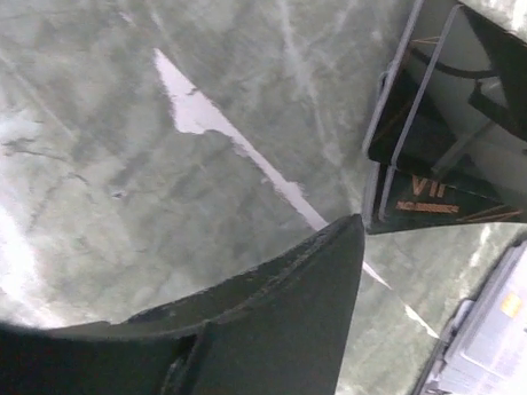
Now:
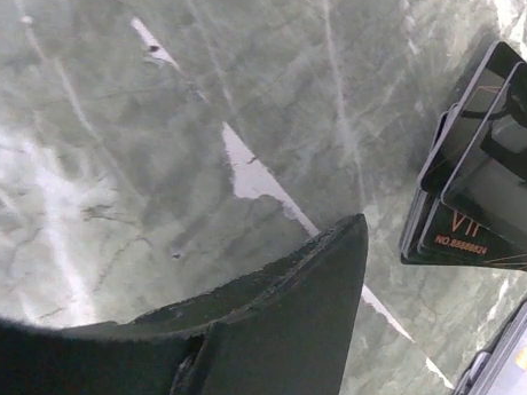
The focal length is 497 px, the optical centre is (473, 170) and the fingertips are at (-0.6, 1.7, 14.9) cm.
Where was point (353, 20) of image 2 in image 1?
out of view
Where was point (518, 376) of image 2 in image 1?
[505, 323]
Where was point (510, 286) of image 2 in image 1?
[492, 232]
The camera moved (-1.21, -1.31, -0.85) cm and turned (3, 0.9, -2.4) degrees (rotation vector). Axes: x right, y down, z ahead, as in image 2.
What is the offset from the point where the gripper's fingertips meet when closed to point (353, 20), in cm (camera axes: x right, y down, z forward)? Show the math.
Same point in image 1: out of view, so can't triangulate
Estimated depth ≈ 13.4 cm
Right of the camera = (x - centre x) × depth / focal length = (353 - 473) × 13.4 / 497 = -3.2 cm
Down from the camera = (y - centre y) × depth / focal length = (20 - 170) × 13.4 / 497 = -4.0 cm
From the fingertips = (right, down, depth) - fingertips = (-3.2, -4.0, 13.4) - (-0.6, 1.7, 14.9) = (-2.6, -5.7, -1.5) cm
Would closing now pinch that exact spot? no
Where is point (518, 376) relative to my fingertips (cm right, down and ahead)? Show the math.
Same point in image 1: (505, 323)
Lens distortion: small
With the camera's turn undone = (505, 323) rotated by (-3, -0.9, 2.4) degrees = (491, 353)
Shift in x = 491 - 518 = -27 px
Pixels from centre = 491 - 473 = 18 px
Depth = (focal length × move right - pixels from centre × move ahead) / shift = (497 × (-1.21) - 18 × (-0.85)) / (-27) = (-601.37 - (-15.3)) / (-27) = -586.07 / (-27) = 21.7 cm
Right of the camera = (x - centre x) × depth / focal length = (518 - 473) × 21.7 / 497 = 2.0 cm
Down from the camera = (y - centre y) × depth / focal length = (376 - 170) × 21.7 / 497 = 9.0 cm
From the fingertips = (right, down, depth) - fingertips = (2.0, 9.0, 21.7) - (-0.6, 1.7, 14.9) = (2.6, 7.3, 6.8) cm
Would closing now pinch that exact spot? no
